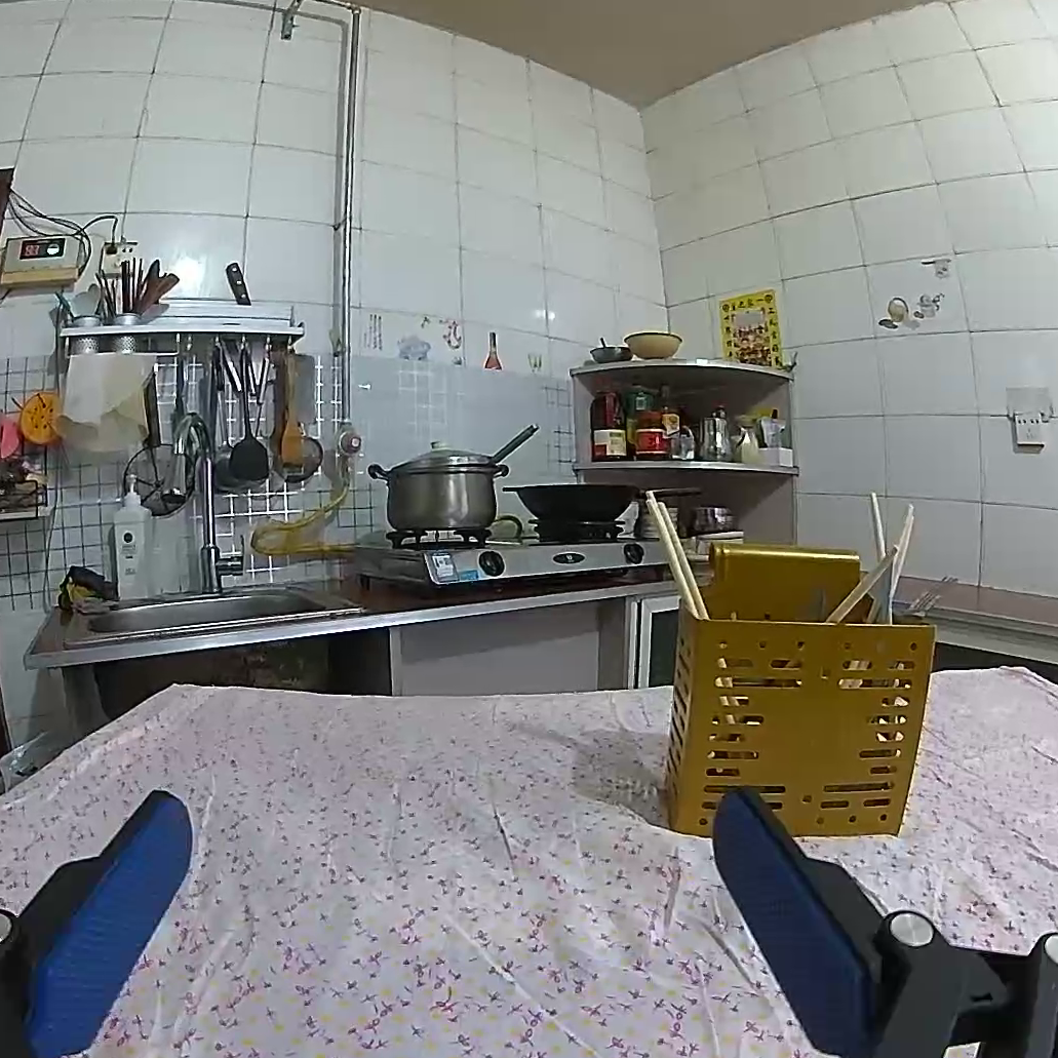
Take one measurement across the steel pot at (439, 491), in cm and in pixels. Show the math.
Real size ≈ 17.6 cm
Edges: (453, 449), (469, 530)
Size in the image = √((469 − 453)² + (530 − 449)²) = 83 px
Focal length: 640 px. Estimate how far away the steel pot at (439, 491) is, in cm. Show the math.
Distance = focal length × real size / size in the image = 640 × 17.6 / 83 = 135.7 cm
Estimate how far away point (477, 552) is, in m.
1.258
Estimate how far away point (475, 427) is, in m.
1.805
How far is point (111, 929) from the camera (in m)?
0.076
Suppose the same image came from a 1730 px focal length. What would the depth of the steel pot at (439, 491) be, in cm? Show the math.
Distance = focal length × real size / size in the image = 1730 × 17.6 / 83 = 366.8 cm
